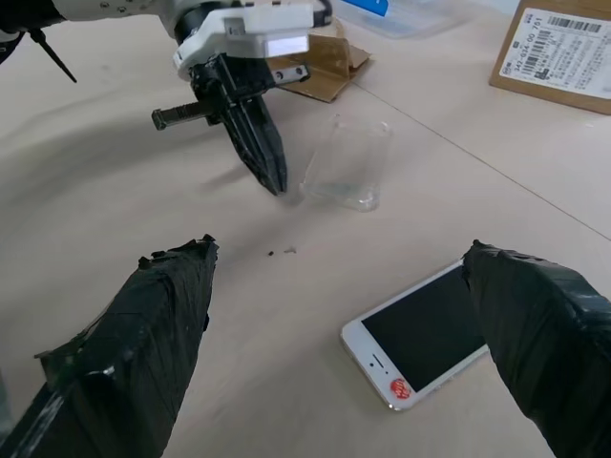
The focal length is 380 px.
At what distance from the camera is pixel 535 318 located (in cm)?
7.0

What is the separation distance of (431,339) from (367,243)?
8.0 cm

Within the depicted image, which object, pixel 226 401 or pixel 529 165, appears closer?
pixel 226 401

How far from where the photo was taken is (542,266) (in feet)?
0.239

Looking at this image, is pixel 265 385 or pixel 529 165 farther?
pixel 529 165

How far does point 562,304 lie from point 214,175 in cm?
28.4

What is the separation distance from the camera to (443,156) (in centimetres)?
33.6

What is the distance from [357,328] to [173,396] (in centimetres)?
16.1

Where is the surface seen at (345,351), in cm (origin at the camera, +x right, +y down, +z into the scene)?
(2.5, 7.1, 21.6)

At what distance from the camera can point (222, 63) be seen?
253 mm

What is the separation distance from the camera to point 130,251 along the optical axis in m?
0.260

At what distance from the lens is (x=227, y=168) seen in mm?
323

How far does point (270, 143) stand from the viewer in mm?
286

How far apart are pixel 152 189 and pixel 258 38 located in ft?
0.495

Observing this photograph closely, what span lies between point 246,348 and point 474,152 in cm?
26.7

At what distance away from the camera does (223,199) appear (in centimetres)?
29.7

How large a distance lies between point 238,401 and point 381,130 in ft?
0.889

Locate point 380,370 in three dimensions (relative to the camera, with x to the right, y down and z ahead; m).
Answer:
(0.043, 0.078, 0.204)

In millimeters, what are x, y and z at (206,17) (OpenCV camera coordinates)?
(-58, -130, 230)

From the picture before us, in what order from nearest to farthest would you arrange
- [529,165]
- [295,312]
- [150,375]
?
[150,375], [295,312], [529,165]

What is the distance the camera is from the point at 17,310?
0.747ft

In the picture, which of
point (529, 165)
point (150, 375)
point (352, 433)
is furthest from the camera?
point (529, 165)
